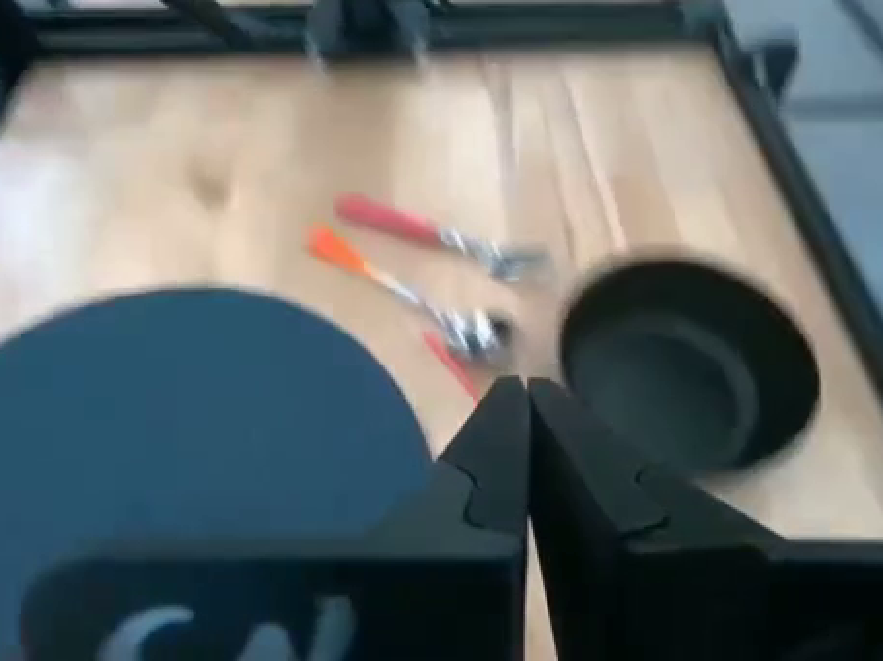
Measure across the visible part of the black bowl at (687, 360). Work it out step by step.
Real span ~ 16.4 cm
Edges: (585, 287), (793, 438)
Span in the image = sqrt((793 - 585)**2 + (438 - 287)**2) = 257 px
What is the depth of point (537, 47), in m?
0.72
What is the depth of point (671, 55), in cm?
72.5
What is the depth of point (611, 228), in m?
0.56
